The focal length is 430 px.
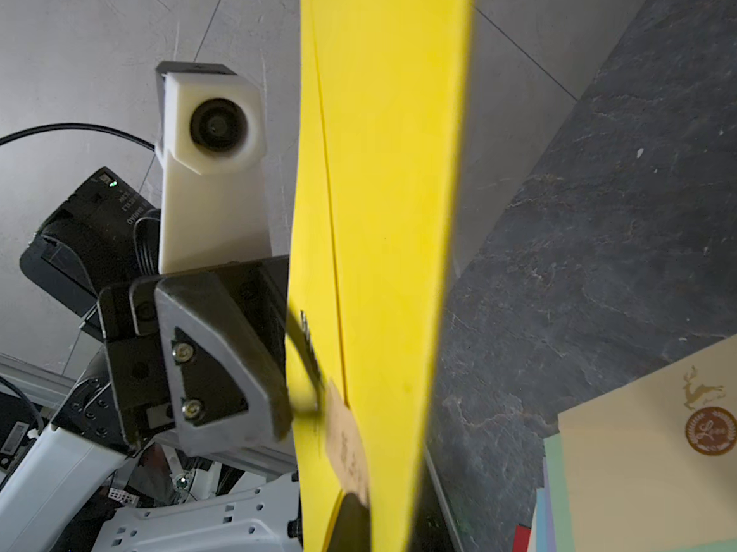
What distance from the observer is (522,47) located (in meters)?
0.58

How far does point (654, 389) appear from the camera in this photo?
30.8cm

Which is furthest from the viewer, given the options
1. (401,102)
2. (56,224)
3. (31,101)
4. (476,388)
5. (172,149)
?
(31,101)

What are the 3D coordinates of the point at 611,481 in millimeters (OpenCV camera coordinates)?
(178, 140, 308)

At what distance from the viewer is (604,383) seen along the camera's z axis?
1.135ft

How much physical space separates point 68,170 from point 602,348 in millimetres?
639

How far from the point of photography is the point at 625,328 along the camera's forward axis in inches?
13.71

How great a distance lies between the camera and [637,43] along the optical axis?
478mm

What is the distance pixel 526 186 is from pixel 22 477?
1.844ft

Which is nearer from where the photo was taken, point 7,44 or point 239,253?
point 239,253

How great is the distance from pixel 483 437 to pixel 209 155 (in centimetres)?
38.4

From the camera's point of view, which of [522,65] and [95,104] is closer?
[95,104]

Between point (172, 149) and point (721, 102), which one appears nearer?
point (172, 149)

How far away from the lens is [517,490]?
377 millimetres

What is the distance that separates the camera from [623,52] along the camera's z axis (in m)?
0.49

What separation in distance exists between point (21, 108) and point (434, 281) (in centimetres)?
66.0

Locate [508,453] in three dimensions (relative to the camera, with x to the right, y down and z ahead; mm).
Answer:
(133, 157, 403)

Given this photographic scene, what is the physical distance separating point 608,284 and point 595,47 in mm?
383

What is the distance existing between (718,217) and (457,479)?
324 millimetres

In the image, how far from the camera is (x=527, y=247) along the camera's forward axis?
0.50m

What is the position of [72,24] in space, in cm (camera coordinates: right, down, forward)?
(-34.0, -27.1, 49.5)

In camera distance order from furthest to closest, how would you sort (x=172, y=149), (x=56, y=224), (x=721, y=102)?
(x=721, y=102) > (x=56, y=224) > (x=172, y=149)

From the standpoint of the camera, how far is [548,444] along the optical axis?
1.203ft
